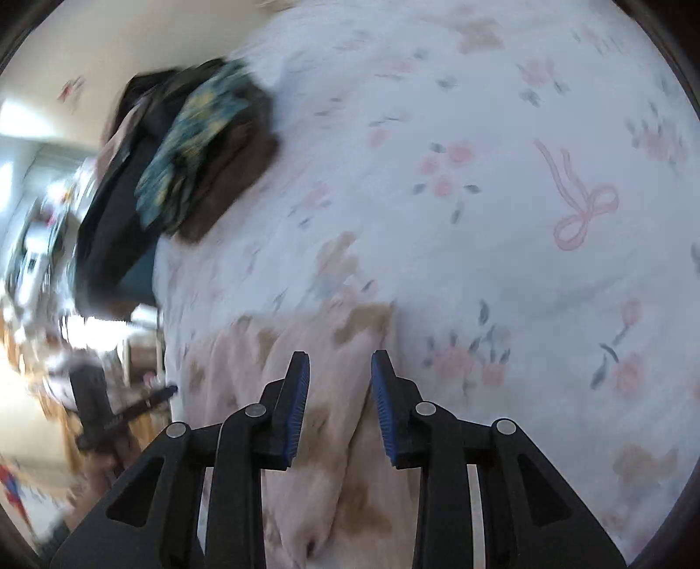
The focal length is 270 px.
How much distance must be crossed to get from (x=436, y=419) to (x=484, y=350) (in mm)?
60

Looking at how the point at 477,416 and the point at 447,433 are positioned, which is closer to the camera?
the point at 447,433

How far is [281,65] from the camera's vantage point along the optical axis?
339 mm

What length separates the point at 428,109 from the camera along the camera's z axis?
145 mm

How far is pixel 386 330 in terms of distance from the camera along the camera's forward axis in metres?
0.144

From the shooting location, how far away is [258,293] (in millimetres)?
250

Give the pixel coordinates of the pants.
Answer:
[306, 437]

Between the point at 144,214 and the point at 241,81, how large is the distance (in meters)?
0.281

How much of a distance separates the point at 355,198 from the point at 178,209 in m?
0.282

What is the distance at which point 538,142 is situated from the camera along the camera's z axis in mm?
98

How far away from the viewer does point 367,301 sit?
6.51 inches

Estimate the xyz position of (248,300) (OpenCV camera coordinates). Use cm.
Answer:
(-9.2, 0.8, 25.9)

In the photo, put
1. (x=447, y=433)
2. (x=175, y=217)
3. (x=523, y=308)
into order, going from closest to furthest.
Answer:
(x=447, y=433), (x=523, y=308), (x=175, y=217)

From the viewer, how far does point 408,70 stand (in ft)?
0.529

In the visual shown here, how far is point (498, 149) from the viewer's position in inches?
4.54

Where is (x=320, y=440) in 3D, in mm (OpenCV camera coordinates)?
(-11, 82, 134)

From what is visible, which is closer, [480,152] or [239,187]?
[480,152]

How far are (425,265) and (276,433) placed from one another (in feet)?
0.368
